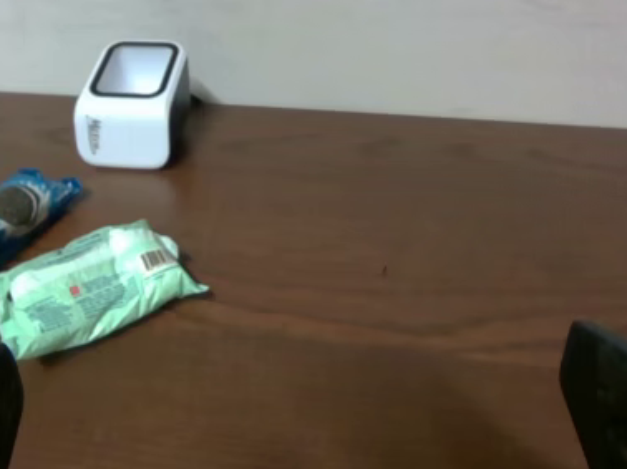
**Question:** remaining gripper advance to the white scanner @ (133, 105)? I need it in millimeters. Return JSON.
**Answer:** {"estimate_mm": 384}

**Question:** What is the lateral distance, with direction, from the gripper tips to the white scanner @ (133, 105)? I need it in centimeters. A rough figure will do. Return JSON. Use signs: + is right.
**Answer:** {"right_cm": -13}

